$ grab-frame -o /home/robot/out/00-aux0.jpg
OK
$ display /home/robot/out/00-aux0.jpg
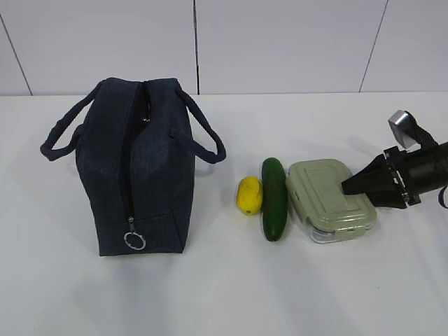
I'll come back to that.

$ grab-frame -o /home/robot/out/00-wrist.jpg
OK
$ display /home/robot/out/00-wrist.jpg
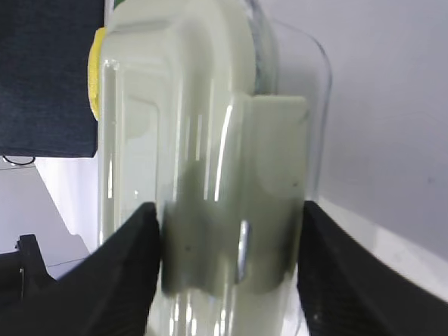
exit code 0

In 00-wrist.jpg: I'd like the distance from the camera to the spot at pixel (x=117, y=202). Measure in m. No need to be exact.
The spot at pixel (x=117, y=202) is at a depth of 0.14 m.
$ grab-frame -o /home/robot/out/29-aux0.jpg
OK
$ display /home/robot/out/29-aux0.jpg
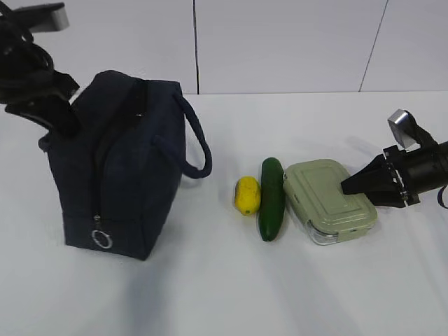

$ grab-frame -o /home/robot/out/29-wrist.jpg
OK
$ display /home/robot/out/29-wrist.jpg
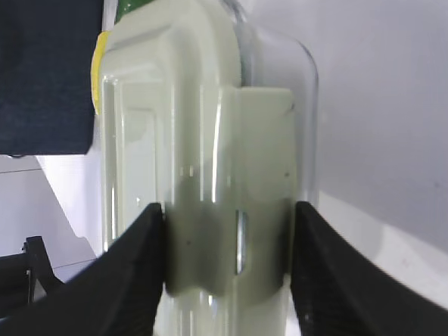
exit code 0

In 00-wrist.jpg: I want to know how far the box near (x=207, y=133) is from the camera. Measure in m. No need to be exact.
The camera is separated from the box near (x=207, y=133) by 0.09 m.
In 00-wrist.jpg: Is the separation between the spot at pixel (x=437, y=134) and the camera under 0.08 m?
No.
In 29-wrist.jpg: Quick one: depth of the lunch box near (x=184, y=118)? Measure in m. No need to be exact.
The distance between the camera and the lunch box near (x=184, y=118) comes out to 0.09 m.
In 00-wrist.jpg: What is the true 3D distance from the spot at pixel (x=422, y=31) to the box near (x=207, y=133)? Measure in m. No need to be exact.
The segment joining the spot at pixel (x=422, y=31) and the box near (x=207, y=133) has a length of 0.06 m.
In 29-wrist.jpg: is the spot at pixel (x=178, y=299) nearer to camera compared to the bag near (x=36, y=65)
Yes.
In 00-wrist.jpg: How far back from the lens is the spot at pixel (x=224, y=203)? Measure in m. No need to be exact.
The distance from the camera to the spot at pixel (x=224, y=203) is 0.09 m.
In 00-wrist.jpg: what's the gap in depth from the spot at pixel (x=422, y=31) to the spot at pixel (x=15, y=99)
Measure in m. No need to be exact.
The depth of the spot at pixel (x=15, y=99) exceeds that of the spot at pixel (x=422, y=31) by 0.21 m.
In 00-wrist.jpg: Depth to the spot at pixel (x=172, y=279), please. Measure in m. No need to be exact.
The z-distance from the camera to the spot at pixel (x=172, y=279) is 0.11 m.
